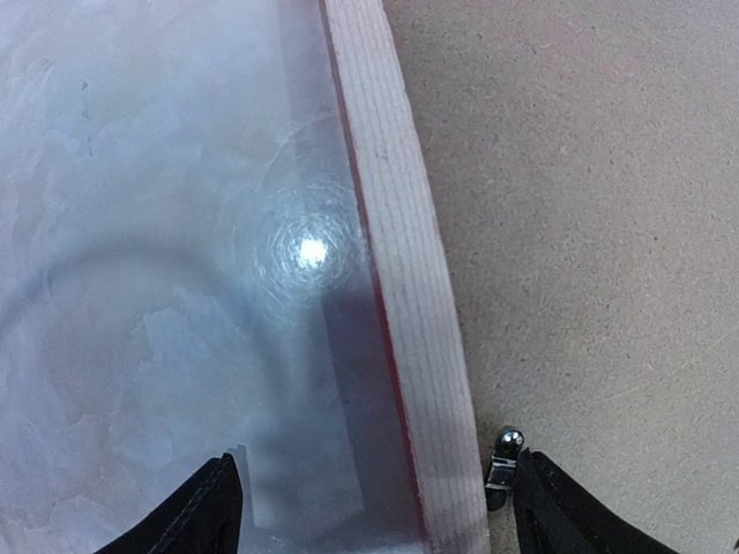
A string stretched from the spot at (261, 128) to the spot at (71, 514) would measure 14.2 cm.
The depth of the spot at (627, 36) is 11.2 cm.
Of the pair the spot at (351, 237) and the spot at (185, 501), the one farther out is the spot at (351, 237).
